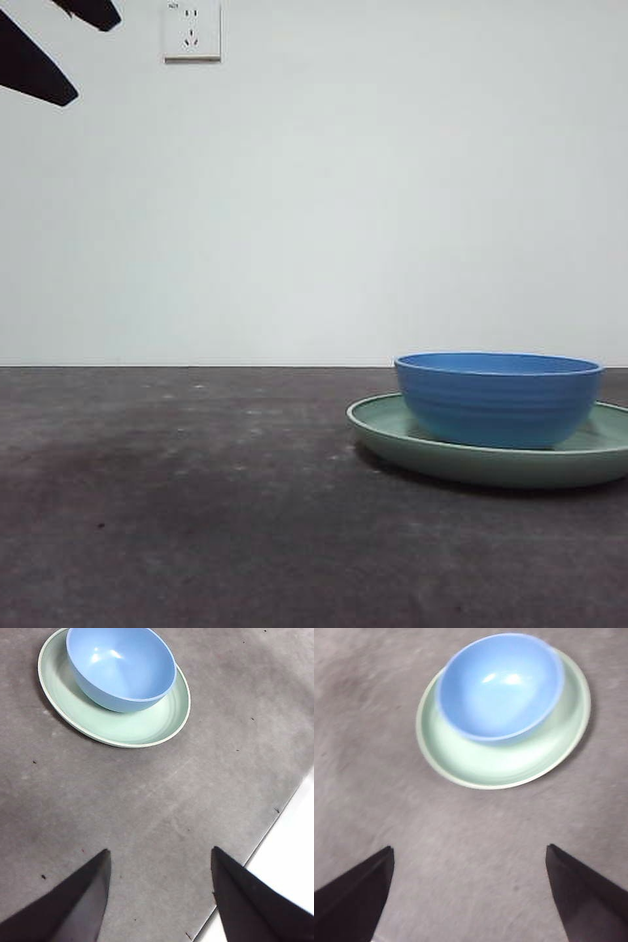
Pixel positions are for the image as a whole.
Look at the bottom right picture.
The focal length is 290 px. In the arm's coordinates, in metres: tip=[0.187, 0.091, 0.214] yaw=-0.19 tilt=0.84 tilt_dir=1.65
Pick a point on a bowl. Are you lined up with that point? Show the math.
Bowl: pixel (500, 683)
Spot straight below the gripper: (523, 893)
Error right in the image ≈ -0.012 m
Error up in the image ≈ 0.259 m
Image right, in the arm's axes = (cos(yaw), sin(yaw)) = (cos(-0.19), sin(-0.19)) = (0.982, -0.189)
Image up, in the arm's axes = (-sin(yaw), cos(yaw)) = (0.189, 0.982)
Move = error right × image right + error up × image up = -0.012 × (0.982, -0.189) + 0.259 × (0.189, 0.982) = (0.037, 0.257) m
Goal = tip + move = (0.187, 0.091) + (0.037, 0.257) = (0.224, 0.348) m
Length of the move = √(0.037² + 0.257²) = 0.260 m
Lined up (within 0.02 m)? 0.260 ≥ 0.02, so no
